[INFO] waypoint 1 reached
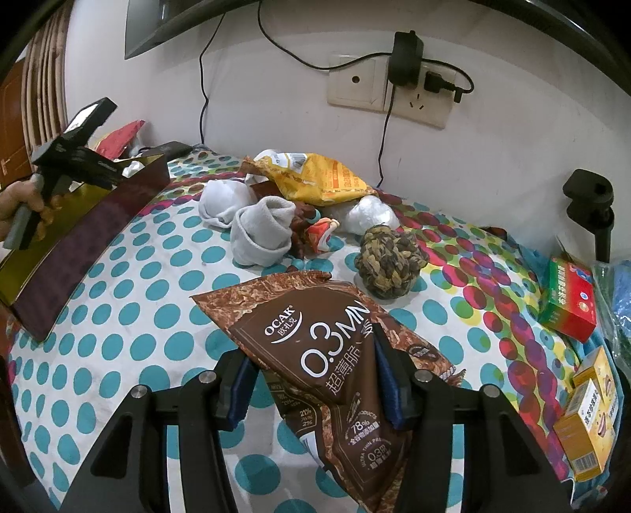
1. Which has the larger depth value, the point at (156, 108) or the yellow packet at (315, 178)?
the point at (156, 108)
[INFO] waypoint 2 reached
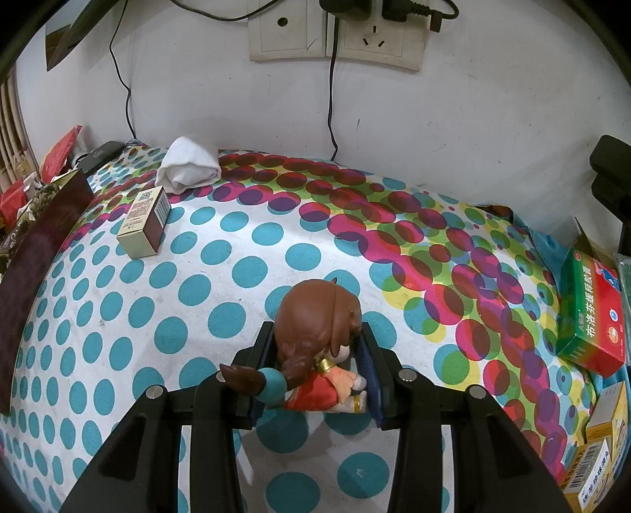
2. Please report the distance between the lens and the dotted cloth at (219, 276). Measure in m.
Around 0.153 m.
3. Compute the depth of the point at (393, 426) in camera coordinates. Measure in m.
0.063 m or so.
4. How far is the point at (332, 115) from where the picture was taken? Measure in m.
0.209 m.
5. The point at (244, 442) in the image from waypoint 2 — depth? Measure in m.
Somewhere near 0.091 m.
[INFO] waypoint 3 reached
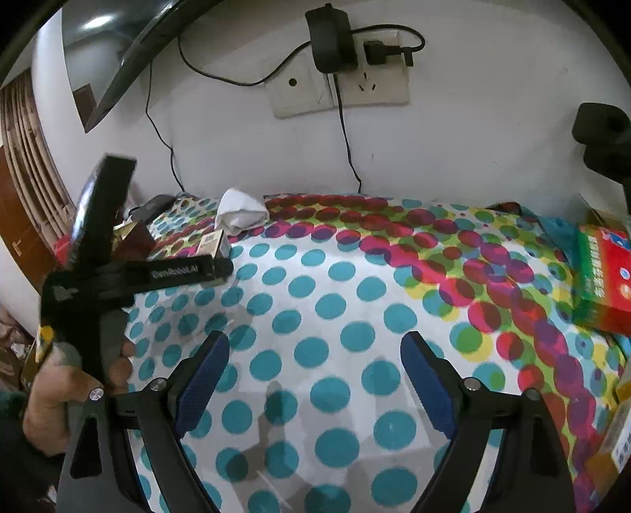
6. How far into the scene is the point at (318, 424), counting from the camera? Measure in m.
That's 0.122 m.
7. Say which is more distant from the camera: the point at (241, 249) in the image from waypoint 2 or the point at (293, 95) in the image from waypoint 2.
The point at (293, 95) in the image from waypoint 2 is deeper.
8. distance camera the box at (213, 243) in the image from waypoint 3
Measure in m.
I'd say 0.244 m.
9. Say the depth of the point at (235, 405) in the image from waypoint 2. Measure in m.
Somewhere near 0.066 m.
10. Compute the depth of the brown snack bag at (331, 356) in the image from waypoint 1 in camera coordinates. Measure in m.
The brown snack bag at (331, 356) in the image from waypoint 1 sits about 0.098 m away.
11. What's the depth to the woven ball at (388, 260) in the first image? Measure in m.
0.162 m.
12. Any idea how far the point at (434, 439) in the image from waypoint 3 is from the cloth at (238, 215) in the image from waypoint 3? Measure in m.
About 0.289 m, straight-line.
